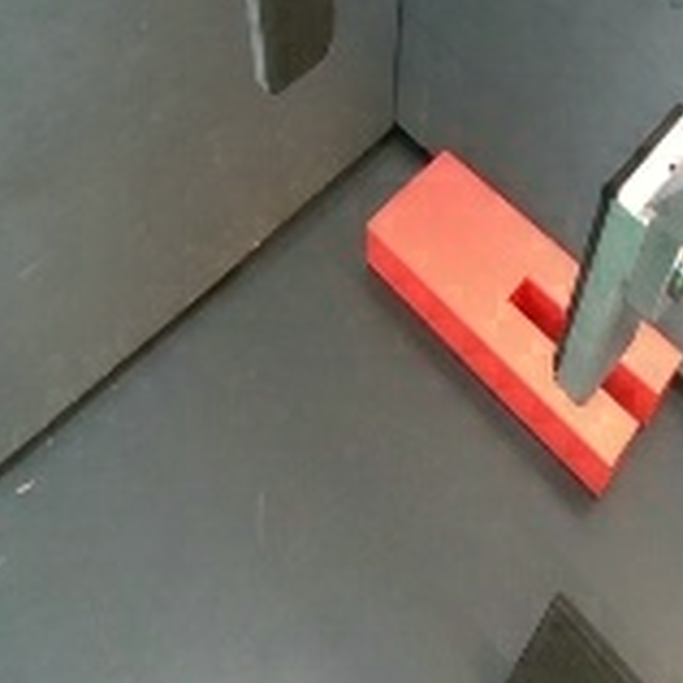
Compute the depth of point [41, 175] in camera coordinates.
31.5cm.
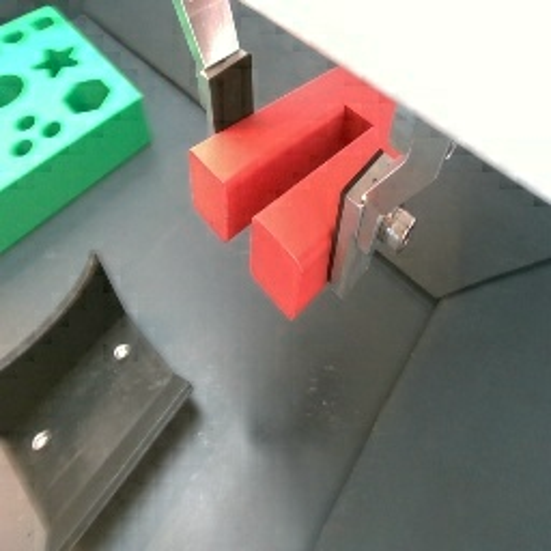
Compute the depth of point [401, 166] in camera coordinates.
10.0cm.
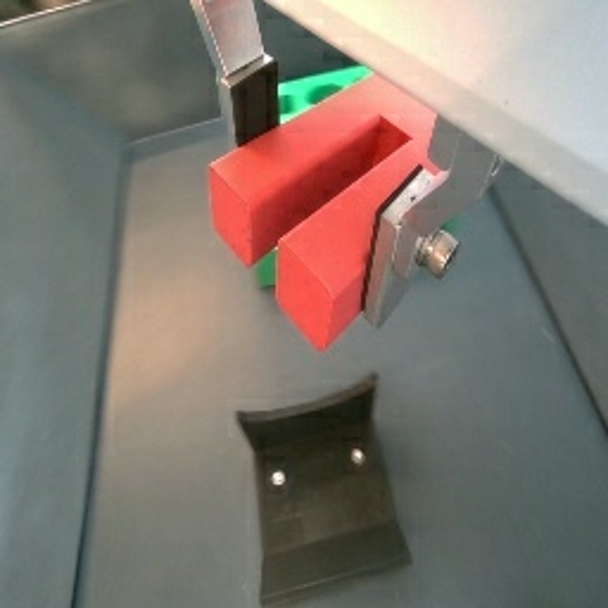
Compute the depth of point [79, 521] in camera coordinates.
34.6cm.
